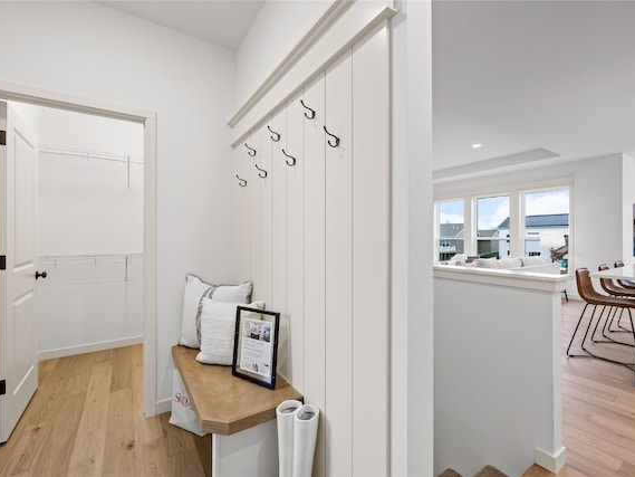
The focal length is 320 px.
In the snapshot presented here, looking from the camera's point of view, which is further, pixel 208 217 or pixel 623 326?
pixel 623 326

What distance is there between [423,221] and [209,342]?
137cm

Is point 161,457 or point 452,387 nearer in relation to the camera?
point 161,457

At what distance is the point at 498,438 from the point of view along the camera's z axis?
1.92m

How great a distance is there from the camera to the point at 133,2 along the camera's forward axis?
1.97 meters

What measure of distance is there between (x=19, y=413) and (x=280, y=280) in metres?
1.95

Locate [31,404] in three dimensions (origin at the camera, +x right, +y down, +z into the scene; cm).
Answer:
(-198, 115, 218)

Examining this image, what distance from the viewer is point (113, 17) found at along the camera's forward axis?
2020 mm

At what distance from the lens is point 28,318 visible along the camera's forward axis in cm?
220

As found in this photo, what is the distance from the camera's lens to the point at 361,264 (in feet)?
3.68

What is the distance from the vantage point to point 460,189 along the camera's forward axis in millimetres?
7692

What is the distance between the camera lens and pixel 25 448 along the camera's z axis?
1751 mm

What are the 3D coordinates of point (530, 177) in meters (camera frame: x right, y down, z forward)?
(4.23, -1.22, 6.51)

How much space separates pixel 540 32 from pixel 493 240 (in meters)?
5.67

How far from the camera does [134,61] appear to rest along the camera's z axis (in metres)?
2.10

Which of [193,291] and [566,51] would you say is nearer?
[193,291]

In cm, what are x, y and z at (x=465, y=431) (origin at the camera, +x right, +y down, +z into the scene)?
(95, 125, 210)

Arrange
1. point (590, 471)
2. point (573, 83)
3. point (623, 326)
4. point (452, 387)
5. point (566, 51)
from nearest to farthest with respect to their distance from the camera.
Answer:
1. point (590, 471)
2. point (452, 387)
3. point (566, 51)
4. point (573, 83)
5. point (623, 326)

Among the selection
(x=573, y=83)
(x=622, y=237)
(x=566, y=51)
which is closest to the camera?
(x=566, y=51)

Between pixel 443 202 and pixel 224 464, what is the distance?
8087 mm

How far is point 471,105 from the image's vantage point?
12.1 ft

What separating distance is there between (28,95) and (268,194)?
1454 mm

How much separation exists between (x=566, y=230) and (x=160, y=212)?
7.06 metres
